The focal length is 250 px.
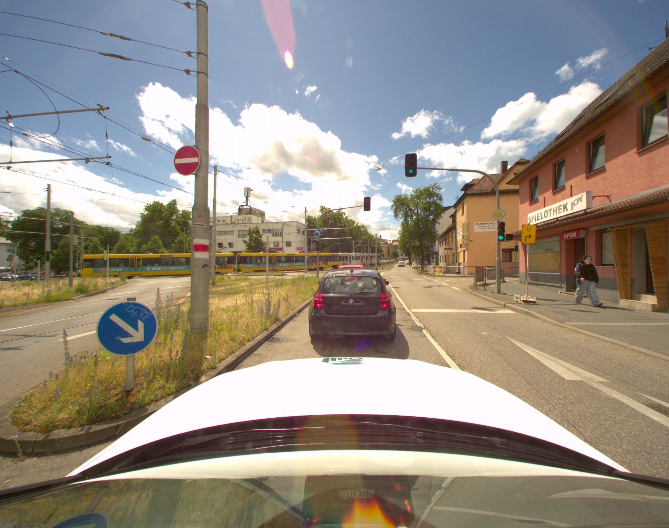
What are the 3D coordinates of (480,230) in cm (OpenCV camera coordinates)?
(1472, -333, 2603)

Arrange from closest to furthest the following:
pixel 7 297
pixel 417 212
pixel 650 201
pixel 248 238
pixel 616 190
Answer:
1. pixel 650 201
2. pixel 616 190
3. pixel 7 297
4. pixel 417 212
5. pixel 248 238

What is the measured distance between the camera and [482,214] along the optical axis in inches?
1024

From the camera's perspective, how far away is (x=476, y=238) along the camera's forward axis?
26108 millimetres

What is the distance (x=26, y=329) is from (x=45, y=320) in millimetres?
1246

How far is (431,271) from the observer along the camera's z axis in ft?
97.4

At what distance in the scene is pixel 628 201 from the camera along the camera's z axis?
7.44 m

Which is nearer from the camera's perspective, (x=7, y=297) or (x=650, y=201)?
(x=650, y=201)

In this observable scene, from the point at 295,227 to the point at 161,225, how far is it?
1409 inches

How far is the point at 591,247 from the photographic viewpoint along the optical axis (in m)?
9.58

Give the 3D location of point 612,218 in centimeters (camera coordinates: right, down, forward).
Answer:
(888, -143, 814)

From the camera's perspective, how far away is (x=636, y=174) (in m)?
7.80

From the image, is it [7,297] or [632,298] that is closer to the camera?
[632,298]

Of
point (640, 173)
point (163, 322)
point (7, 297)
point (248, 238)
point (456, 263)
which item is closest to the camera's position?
point (163, 322)

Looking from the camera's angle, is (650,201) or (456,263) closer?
(650,201)

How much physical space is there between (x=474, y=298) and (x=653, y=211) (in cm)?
545

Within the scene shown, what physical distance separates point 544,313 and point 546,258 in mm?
7733

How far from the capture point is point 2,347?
4718mm

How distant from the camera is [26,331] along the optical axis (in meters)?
6.06

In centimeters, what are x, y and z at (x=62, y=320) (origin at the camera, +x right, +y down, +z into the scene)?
(-793, 163, 716)

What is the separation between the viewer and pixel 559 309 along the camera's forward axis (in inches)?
288

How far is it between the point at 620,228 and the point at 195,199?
12063 mm

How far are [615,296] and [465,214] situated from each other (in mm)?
19985
